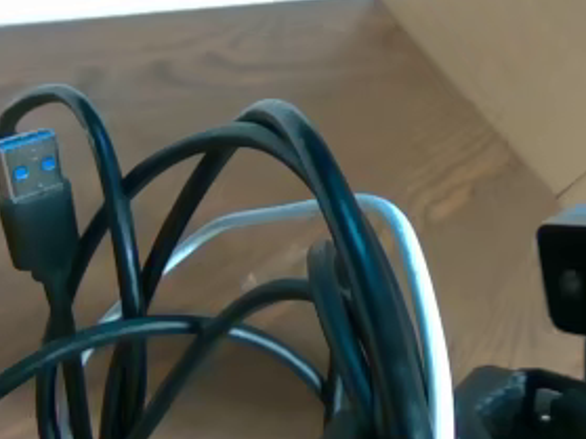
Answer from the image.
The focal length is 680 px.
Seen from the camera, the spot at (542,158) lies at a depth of 923 millimetres.
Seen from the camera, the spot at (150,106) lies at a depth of 666 millimetres.
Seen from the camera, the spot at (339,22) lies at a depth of 936 millimetres.
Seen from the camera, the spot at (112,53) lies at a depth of 686 millimetres.
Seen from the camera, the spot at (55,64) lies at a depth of 643 millimetres.
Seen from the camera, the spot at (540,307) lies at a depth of 761 millimetres.
